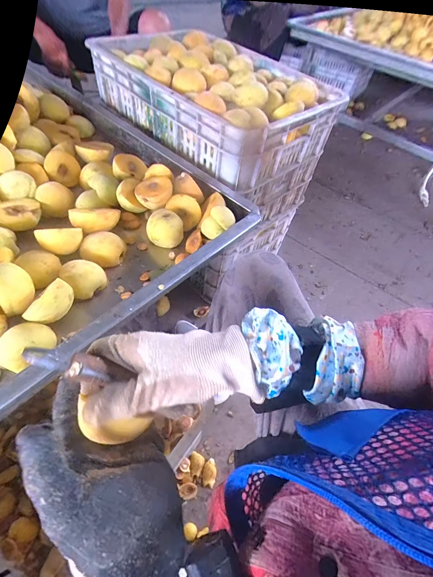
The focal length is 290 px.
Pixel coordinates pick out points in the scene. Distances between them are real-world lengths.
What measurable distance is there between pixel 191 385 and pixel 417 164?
197.7 cm

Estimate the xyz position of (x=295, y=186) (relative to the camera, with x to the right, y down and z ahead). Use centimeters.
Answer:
(20.5, -26.3, 73.7)

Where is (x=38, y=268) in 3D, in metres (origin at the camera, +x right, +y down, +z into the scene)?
(-0.259, -0.029, 0.414)

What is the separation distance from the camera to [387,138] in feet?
5.613

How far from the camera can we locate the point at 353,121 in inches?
64.93

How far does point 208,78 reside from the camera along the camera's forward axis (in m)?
0.598

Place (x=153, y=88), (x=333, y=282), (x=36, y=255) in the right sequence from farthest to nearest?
(x=333, y=282) > (x=153, y=88) > (x=36, y=255)

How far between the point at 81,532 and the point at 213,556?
0.090m

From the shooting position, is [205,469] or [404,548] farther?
[205,469]

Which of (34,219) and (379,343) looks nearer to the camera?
(379,343)

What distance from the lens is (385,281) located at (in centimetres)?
107.9

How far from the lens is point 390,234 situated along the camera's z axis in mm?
1255

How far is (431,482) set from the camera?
0.459ft

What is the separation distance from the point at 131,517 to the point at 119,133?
69.2 centimetres

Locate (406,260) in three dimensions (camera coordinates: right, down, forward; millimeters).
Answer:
(772, -112, 1162)

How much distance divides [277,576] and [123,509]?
111 mm

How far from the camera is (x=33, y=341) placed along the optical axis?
0.346 meters

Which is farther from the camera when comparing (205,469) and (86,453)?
(205,469)

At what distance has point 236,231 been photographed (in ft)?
1.506

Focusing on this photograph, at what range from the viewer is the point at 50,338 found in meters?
0.368

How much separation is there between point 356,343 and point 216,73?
61.2 centimetres

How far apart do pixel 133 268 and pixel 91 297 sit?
8.0cm

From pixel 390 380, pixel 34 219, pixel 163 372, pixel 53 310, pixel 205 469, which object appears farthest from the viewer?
pixel 205 469
